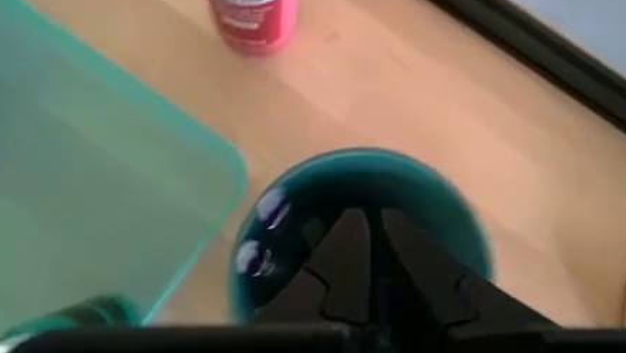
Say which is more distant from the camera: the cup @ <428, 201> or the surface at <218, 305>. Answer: The surface at <218, 305>
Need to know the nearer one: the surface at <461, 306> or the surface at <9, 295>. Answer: The surface at <461, 306>
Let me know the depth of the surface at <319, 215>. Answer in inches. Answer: 6.4 inches
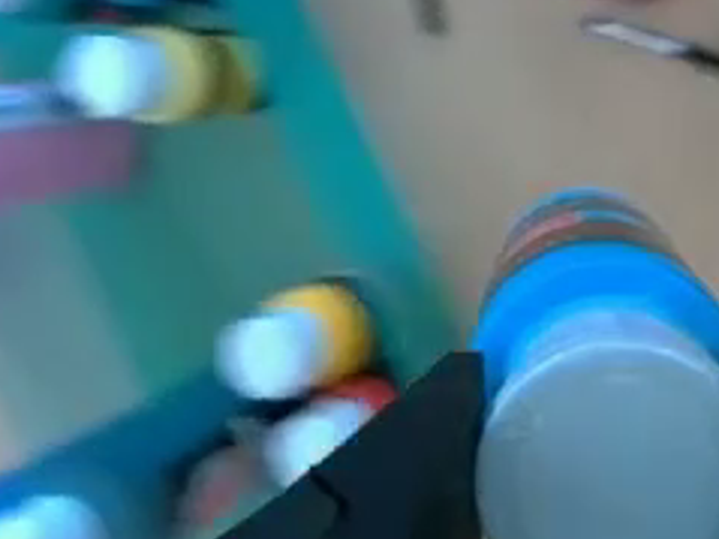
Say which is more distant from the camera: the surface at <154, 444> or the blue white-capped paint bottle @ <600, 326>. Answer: The surface at <154, 444>
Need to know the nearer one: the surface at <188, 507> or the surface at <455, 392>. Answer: The surface at <455, 392>
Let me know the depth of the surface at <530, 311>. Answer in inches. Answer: 4.2 inches
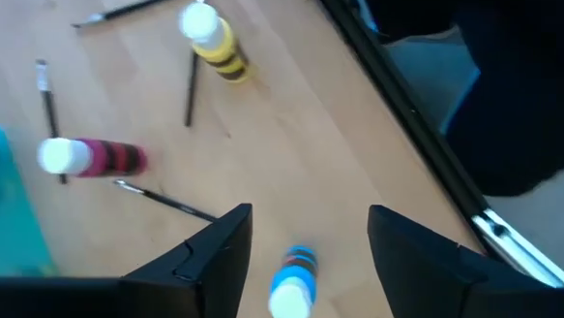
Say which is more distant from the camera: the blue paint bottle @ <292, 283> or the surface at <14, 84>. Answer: The surface at <14, 84>
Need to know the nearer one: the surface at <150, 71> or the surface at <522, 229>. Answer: The surface at <522, 229>
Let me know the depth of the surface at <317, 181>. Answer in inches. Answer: 12.0 inches
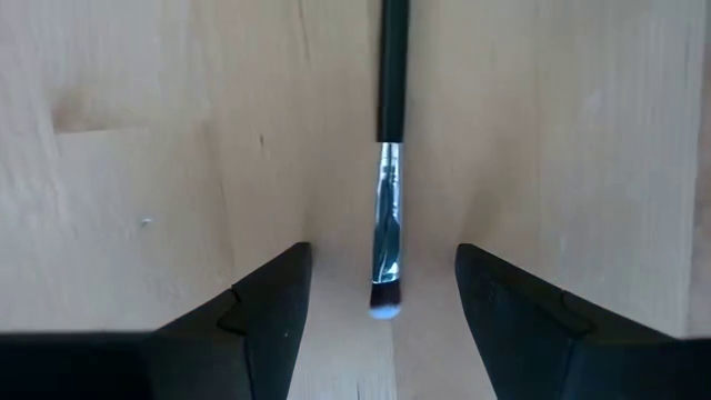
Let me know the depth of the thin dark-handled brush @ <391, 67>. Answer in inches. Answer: 3.9 inches
